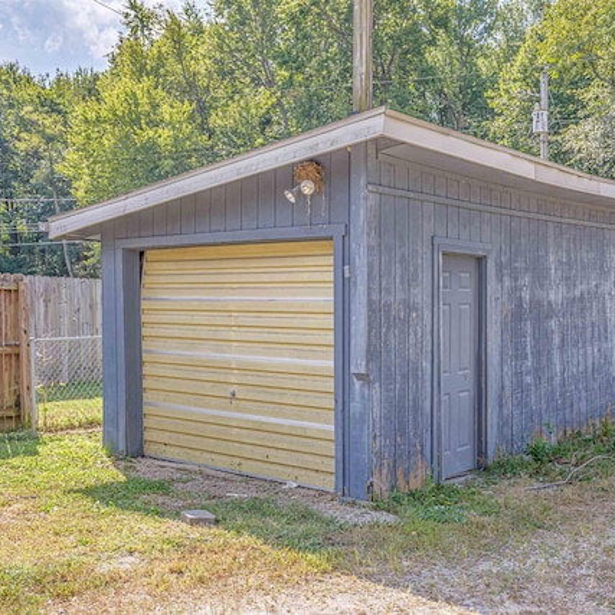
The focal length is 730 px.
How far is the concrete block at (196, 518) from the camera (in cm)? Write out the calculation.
Edges: (180, 516), (216, 518)
Real size ≈ 23.5 cm
Size in pixels = √((216 − 180)² + (518 − 516)²) = 36 px
Depth = focal length × real size / size in pixels = 730 × 23.5 / 36 = 476.5 cm
